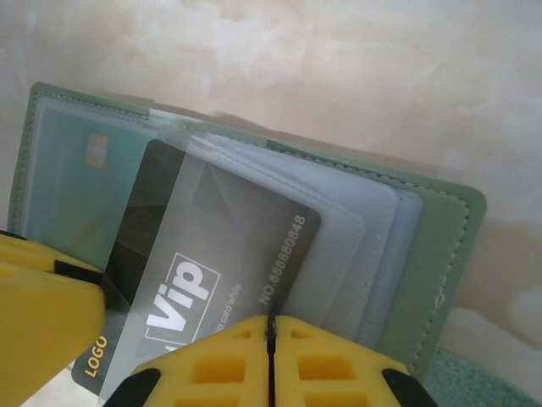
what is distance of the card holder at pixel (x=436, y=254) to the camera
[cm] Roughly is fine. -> 8 centimetres.
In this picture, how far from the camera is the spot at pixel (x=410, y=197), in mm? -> 83 millimetres.
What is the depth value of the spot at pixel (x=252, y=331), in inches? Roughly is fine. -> 3 inches.
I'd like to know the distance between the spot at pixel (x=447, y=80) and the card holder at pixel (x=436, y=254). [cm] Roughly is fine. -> 4 centimetres.
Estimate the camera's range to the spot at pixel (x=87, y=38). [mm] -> 122 millimetres.
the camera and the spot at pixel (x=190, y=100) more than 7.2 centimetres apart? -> Yes.
